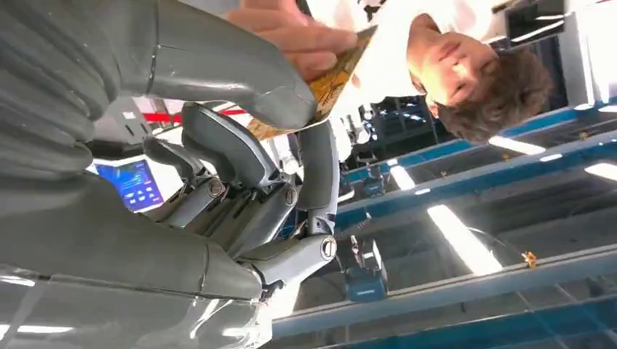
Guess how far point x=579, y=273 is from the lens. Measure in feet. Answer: 6.6 feet.
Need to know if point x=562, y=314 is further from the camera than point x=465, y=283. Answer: Nope.
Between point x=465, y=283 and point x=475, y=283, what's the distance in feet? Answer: 0.2 feet.
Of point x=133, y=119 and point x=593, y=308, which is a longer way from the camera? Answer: Point x=593, y=308.
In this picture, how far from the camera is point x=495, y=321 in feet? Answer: 6.1 feet.
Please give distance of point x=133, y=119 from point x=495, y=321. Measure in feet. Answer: 7.2 feet.
